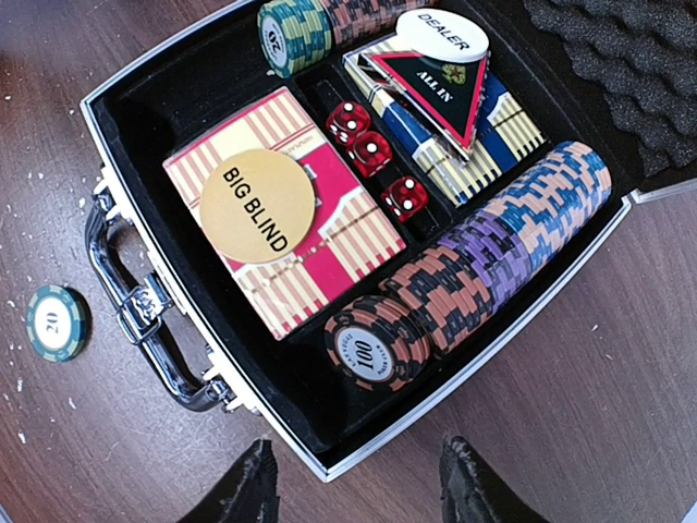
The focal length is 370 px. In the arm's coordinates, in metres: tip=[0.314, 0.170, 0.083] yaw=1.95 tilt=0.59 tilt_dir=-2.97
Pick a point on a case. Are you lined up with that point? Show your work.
Case: pixel (202, 75)
Going straight down, the gripper lands at: (343, 411)
Gap right in the picture ≈ -0.070 m
Gap up in the picture ≈ 0.158 m
Picture right, in the arm's axes = (cos(yaw), sin(yaw)) = (cos(1.95), sin(1.95)) = (-0.370, 0.929)
Picture up, in the arm's axes = (-sin(yaw), cos(yaw)) = (-0.929, -0.370)
Move = gap right × picture right + gap up × picture up = -0.070 × (-0.370, 0.929) + 0.158 × (-0.929, -0.370) = (-0.121, -0.123) m
New position = tip + move = (0.314, 0.170) + (-0.121, -0.123) = (0.193, 0.047) m
Distance to move = √((-0.121)² + (-0.123)²) = 0.173 m
Lined up (within 0.02 m)? 0.173 ≥ 0.02, so no
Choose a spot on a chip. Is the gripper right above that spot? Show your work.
Chip: pixel (57, 318)
Going straight down, the gripper lands at: (343, 411)
Gap right in the picture ≈ -0.145 m
Gap up in the picture ≈ 0.035 m
Picture right, in the arm's axes = (cos(yaw), sin(yaw)) = (cos(1.95), sin(1.95)) = (-0.370, 0.929)
Picture up, in the arm's axes = (-sin(yaw), cos(yaw)) = (-0.929, -0.370)
Move = gap right × picture right + gap up × picture up = -0.145 × (-0.370, 0.929) + 0.035 × (-0.929, -0.370) = (0.021, -0.148) m
New position = tip + move = (0.314, 0.170) + (0.021, -0.148) = (0.335, 0.022) m
Distance to move = √(0.021² + (-0.148)²) = 0.149 m
Lined up (within 0.02 m)? 0.149 ≥ 0.02, so no
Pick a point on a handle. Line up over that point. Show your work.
Handle: pixel (138, 305)
Going straight down, the gripper lands at: (343, 411)
Gap right in the picture ≈ -0.086 m
Gap up in the picture ≈ 0.043 m
Picture right, in the arm's axes = (cos(yaw), sin(yaw)) = (cos(1.95), sin(1.95)) = (-0.370, 0.929)
Picture up, in the arm's axes = (-sin(yaw), cos(yaw)) = (-0.929, -0.370)
Move = gap right × picture right + gap up × picture up = -0.086 × (-0.370, 0.929) + 0.043 × (-0.929, -0.370) = (-0.008, -0.096) m
New position = tip + move = (0.314, 0.170) + (-0.008, -0.096) = (0.306, 0.074) m
Distance to move = √((-0.008)² + (-0.096)²) = 0.096 m
Lined up before the move (within 0.02 m)? 0.096 ≥ 0.02, so no
